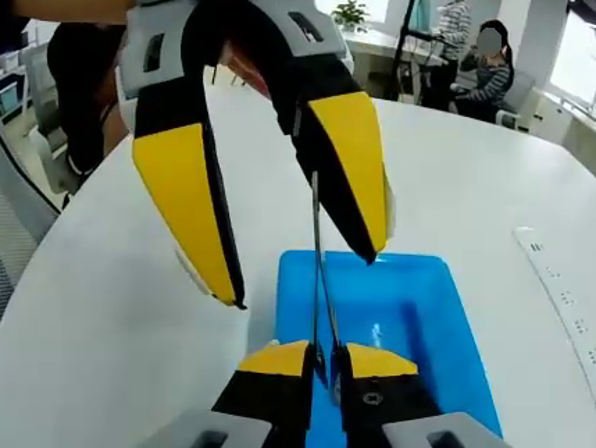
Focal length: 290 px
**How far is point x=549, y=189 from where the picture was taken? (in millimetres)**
412 mm

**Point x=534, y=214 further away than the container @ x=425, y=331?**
yes

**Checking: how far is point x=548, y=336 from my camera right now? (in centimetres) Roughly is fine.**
19 cm

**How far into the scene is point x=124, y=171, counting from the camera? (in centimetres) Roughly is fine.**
34 cm

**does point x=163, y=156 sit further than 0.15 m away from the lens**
no

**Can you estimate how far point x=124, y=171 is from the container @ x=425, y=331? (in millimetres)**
387 mm

